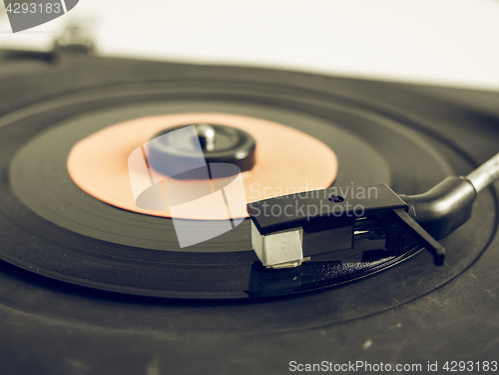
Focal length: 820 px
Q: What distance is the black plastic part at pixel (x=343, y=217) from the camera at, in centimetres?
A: 23.9 cm.
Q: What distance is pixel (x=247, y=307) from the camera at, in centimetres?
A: 23.7 cm.
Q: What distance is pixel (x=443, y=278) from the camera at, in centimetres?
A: 25.1 cm.
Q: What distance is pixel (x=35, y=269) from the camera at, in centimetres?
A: 24.4 cm.
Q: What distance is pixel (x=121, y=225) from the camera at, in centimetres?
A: 27.2 cm.
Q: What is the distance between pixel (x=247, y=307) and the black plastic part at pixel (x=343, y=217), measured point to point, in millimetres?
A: About 38 mm, straight-line.
